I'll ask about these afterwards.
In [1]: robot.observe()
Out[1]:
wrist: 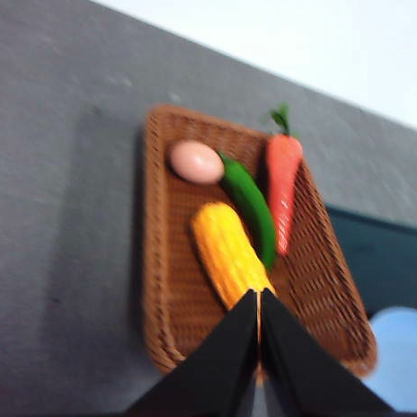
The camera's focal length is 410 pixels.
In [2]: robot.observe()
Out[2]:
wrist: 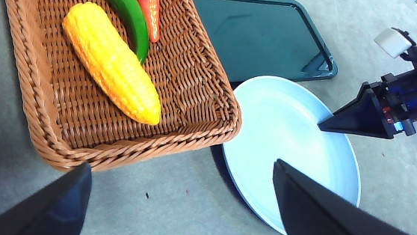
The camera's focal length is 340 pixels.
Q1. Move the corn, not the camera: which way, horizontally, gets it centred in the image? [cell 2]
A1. right

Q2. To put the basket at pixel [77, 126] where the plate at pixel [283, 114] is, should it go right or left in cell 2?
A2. right

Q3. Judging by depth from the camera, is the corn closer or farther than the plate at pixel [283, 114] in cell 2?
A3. closer

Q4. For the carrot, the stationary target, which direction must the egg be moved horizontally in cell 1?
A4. right

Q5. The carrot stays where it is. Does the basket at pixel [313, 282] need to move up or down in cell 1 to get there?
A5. up

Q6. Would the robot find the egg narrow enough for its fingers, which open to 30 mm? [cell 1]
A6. nope

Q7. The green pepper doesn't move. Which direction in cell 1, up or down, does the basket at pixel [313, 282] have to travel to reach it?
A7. up

